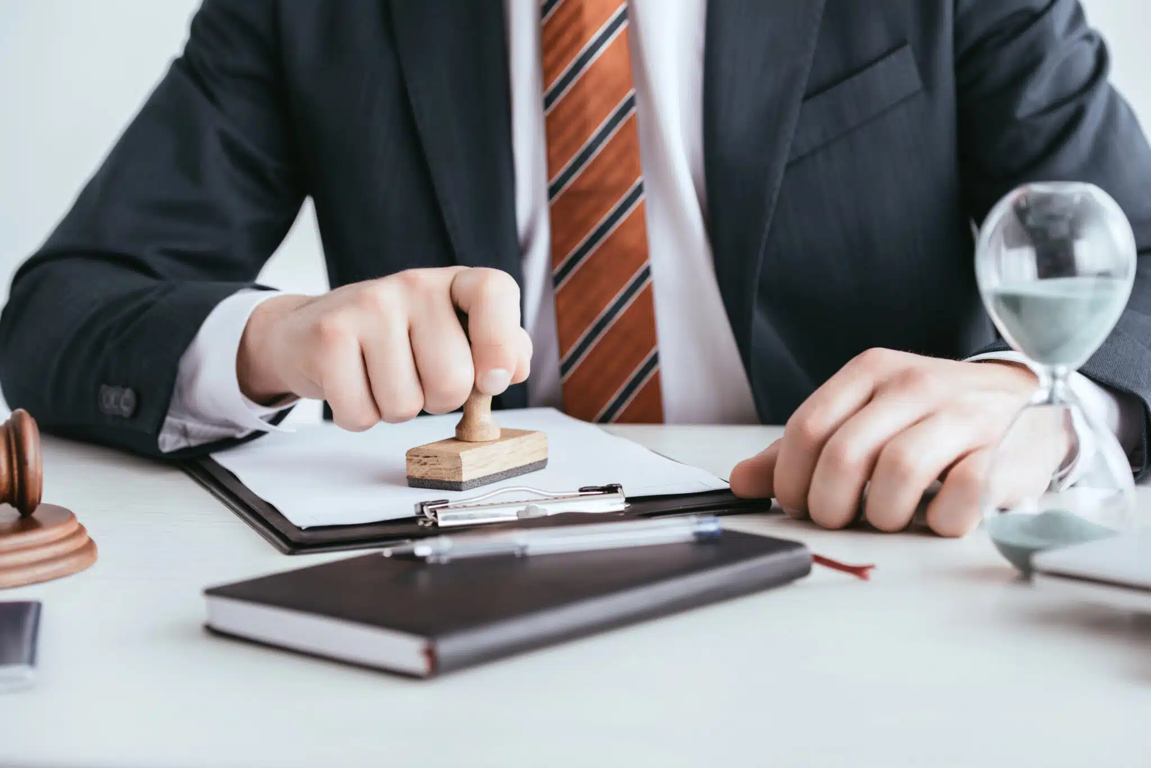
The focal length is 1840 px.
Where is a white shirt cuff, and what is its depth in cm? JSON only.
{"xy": [217, 382], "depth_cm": 96.0}
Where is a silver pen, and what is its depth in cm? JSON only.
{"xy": [561, 538], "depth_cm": 68.0}
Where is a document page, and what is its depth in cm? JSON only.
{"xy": [381, 477], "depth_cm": 86.7}
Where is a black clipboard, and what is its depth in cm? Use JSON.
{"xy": [406, 526], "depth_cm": 77.0}
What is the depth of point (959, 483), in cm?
76.0
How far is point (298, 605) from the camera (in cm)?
62.4
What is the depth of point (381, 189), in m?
1.251
